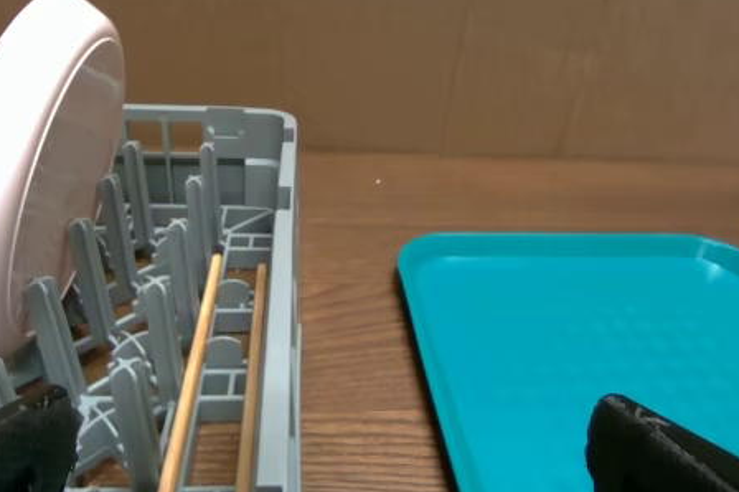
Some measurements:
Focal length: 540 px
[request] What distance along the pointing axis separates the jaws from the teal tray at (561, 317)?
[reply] 239 mm
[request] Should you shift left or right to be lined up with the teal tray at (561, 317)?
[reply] right
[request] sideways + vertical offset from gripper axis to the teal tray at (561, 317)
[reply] right 160 mm / down 151 mm
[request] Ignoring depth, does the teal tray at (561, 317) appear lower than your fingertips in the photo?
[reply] no
